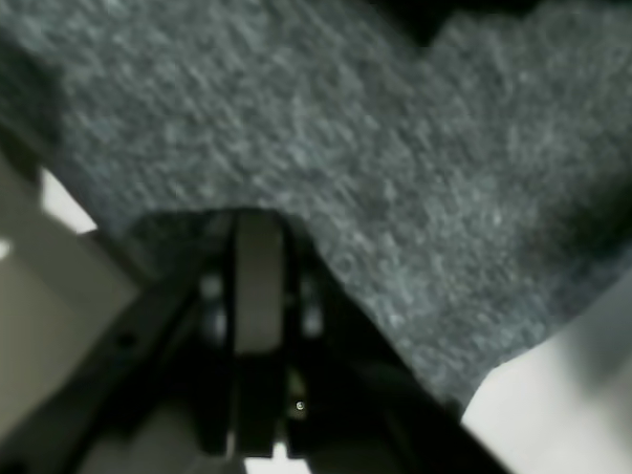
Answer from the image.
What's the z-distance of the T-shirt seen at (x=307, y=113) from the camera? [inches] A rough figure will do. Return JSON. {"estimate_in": 5}
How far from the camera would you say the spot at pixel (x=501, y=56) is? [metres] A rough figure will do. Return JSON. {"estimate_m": 0.15}
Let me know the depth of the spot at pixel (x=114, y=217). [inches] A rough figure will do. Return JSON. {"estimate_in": 5}
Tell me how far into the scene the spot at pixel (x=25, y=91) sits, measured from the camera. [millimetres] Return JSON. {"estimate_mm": 118}
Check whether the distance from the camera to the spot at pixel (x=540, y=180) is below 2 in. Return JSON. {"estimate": false}
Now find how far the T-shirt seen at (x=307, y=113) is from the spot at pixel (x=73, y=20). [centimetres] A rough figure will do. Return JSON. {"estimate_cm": 5}
